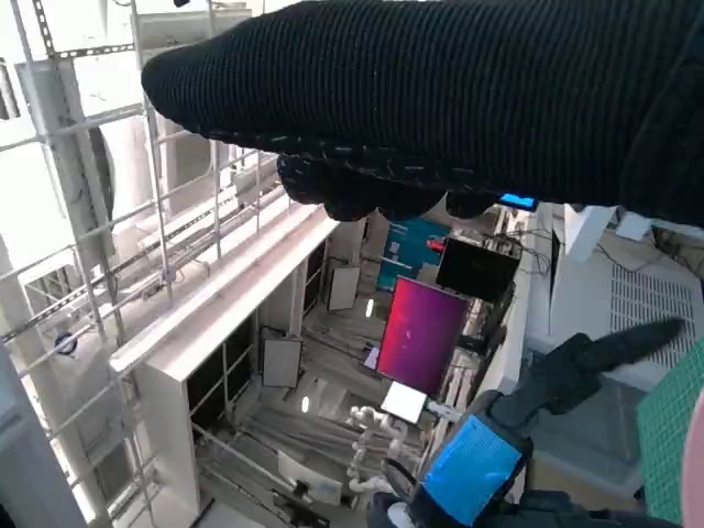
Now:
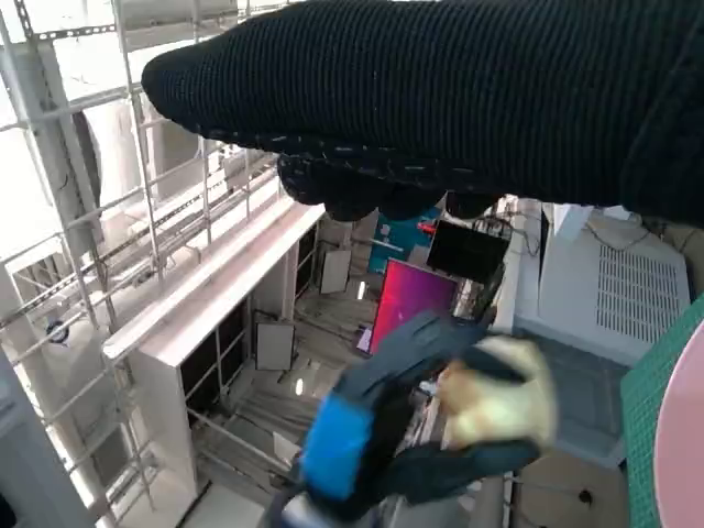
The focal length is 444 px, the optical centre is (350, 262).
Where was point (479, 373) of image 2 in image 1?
moved
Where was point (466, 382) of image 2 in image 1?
moved
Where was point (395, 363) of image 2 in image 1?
moved
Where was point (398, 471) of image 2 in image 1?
moved
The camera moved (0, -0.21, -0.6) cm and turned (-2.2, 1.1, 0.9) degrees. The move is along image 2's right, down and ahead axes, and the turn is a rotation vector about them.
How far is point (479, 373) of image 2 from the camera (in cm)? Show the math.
Same point in image 1: it moved, so can't triangulate
Depth ≈ 21.0 cm
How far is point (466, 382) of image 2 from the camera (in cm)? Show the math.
Same point in image 1: it moved, so can't triangulate
Depth ≈ 21.0 cm
